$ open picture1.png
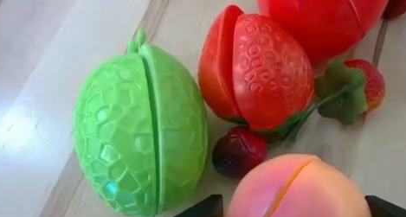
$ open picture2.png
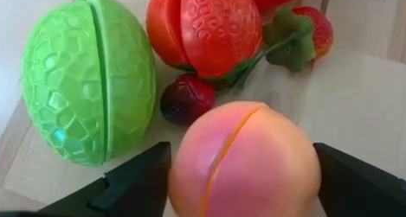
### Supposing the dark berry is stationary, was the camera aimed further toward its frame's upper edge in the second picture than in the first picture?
No.

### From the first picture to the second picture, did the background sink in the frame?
No.

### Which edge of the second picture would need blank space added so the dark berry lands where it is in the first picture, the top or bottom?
Top.

